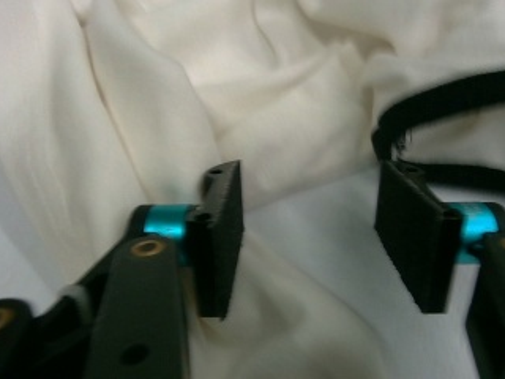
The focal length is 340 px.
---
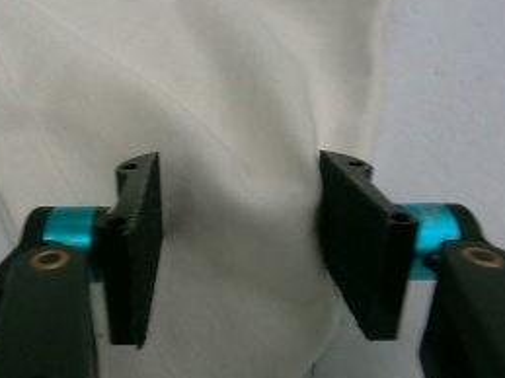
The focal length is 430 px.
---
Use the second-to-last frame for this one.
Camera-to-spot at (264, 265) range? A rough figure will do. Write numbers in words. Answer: ninety-two millimetres
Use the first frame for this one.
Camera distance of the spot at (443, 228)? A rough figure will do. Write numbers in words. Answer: sixty-five millimetres
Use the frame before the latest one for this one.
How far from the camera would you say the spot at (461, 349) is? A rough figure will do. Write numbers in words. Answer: ninety millimetres
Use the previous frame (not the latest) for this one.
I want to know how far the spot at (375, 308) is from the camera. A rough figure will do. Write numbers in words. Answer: ninety-seven millimetres
